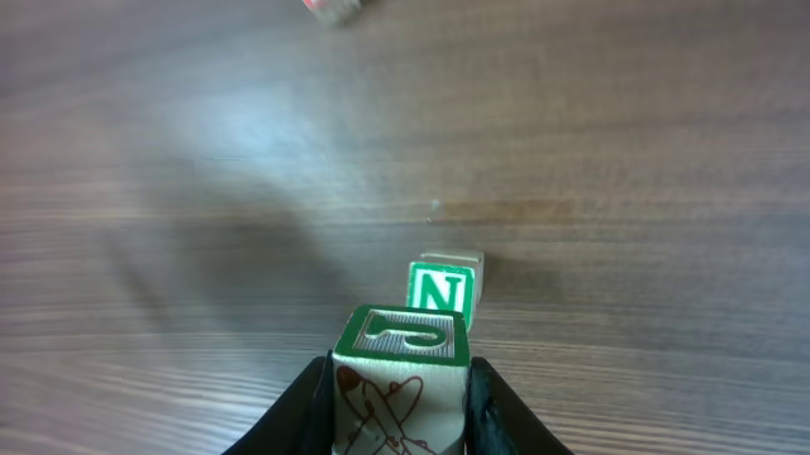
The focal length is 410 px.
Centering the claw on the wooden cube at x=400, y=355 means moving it 0.0 centimeters right and 1.0 centimeters up.
